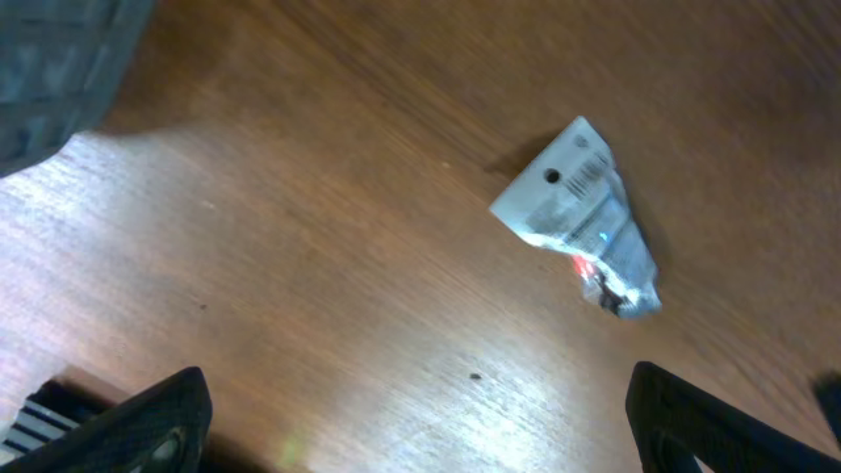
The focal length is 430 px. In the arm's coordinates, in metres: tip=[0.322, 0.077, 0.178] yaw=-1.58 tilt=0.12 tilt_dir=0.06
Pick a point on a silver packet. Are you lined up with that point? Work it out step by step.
Silver packet: at (581, 218)
Where the gripper would land: (424, 191)
Gap right in the picture ≈ 0.092 m
Gap up in the picture ≈ -0.008 m
Picture right, in the arm's axes = (cos(yaw), sin(yaw)) = (cos(-1.58), sin(-1.58)) = (-0.009, -1.000)
Picture up, in the arm's axes = (-sin(yaw), cos(yaw)) = (1.000, -0.009)
Move = gap right × picture right + gap up × picture up = 0.092 × (-0.009, -1.000) + (-0.008) × (1.000, -0.009) = (-0.009, -0.092) m
New position = tip + move = (0.322, 0.077) + (-0.009, -0.092) = (0.313, -0.015) m
Distance to move = √((-0.009)² + (-0.092)²) = 0.092 m
Lined up (within 0.02 m)? 0.092 ≥ 0.02, so no
